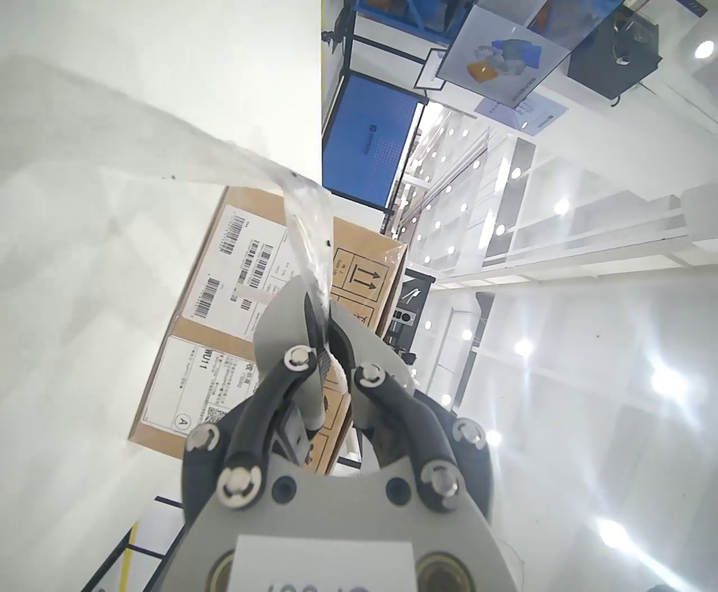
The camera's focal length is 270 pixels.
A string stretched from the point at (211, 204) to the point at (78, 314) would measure 12 cm.
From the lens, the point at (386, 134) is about 311 cm away.
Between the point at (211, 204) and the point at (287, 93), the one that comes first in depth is the point at (211, 204).
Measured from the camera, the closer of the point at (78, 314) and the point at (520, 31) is the point at (78, 314).
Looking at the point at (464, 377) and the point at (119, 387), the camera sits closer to the point at (119, 387).
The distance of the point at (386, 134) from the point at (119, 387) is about 362 cm.
